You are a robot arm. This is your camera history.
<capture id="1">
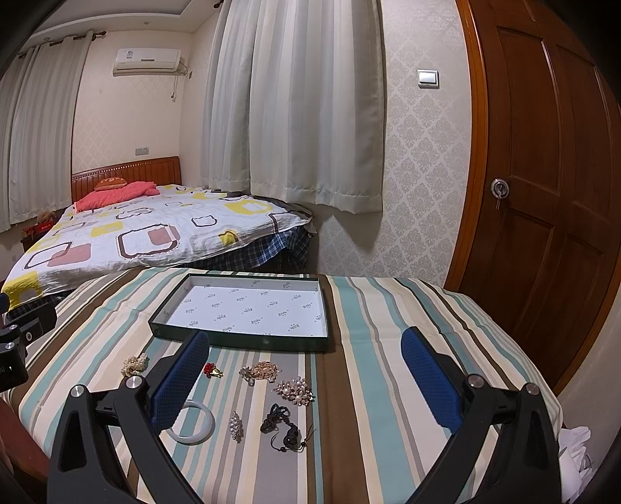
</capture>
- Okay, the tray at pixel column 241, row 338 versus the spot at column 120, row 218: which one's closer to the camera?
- The tray at pixel column 241, row 338
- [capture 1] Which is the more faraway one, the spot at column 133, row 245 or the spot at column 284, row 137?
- The spot at column 284, row 137
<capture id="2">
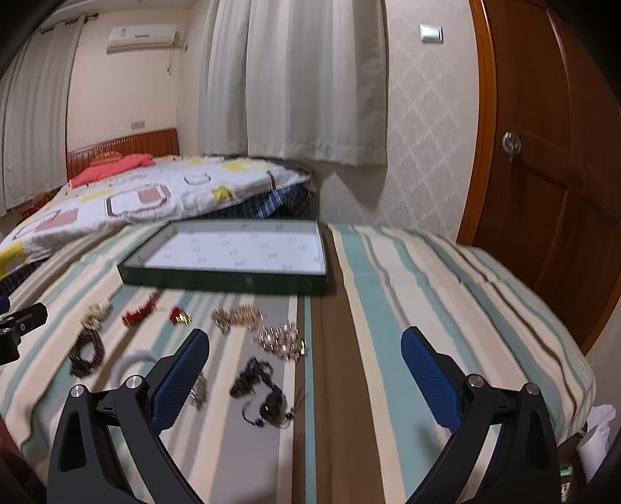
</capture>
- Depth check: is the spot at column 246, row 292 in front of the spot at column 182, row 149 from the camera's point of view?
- Yes
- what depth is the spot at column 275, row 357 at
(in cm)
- Approx. 22.9 cm
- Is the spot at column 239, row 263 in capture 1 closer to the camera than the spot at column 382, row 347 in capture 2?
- No
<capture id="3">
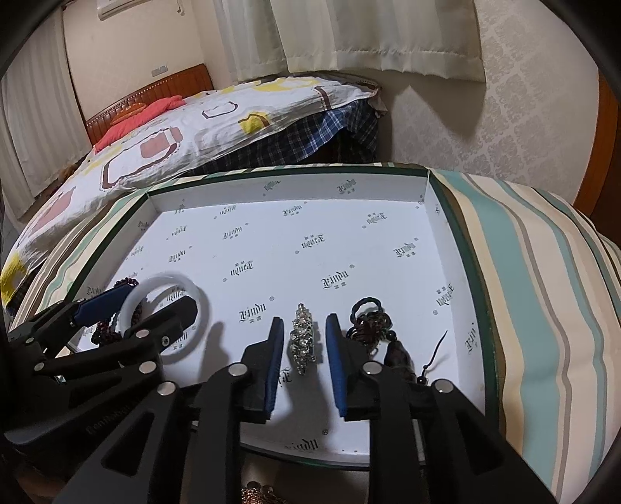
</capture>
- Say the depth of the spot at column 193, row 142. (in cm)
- Approx. 51.3 cm
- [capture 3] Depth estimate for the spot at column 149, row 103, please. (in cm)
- Approx. 157.2 cm
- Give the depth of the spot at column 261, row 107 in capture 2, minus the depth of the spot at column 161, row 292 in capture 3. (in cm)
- 88.1 cm
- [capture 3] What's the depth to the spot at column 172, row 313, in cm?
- Approx. 11.5 cm
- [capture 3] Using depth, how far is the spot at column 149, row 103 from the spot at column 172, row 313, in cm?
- Approx. 262.8 cm
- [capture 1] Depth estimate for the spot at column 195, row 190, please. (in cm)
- Approx. 189.5 cm
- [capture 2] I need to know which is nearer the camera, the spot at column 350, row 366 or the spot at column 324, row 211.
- The spot at column 350, row 366
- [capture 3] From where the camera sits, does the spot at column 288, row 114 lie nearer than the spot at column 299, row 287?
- No
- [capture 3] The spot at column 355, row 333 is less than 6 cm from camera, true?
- No
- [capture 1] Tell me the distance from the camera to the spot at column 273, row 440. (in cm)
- Approx. 23.3 cm
